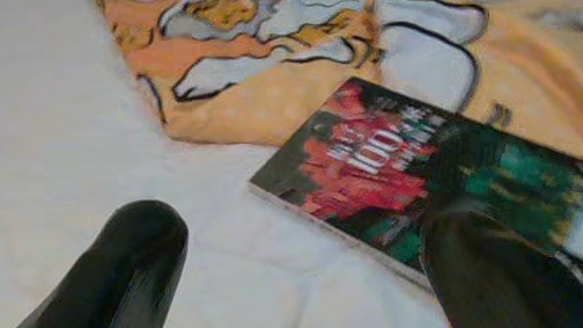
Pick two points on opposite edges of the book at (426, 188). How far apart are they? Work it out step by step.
Real size ~ 19.8 cm
Opposite edges: (291, 139), (563, 239)
Size in pixels = sqrt((563 - 291)**2 + (239 - 139)**2) = 290 px
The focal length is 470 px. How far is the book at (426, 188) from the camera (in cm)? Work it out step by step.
Depth = focal length * real size / size in pixels = 470 * 19.8 / 290 = 32.1 cm
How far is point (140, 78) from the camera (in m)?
0.505
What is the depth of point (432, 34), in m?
0.422
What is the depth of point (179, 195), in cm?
37.0
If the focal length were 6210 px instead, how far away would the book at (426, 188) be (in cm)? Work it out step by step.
Depth = focal length * real size / size in pixels = 6210 * 19.8 / 290 = 424.0 cm
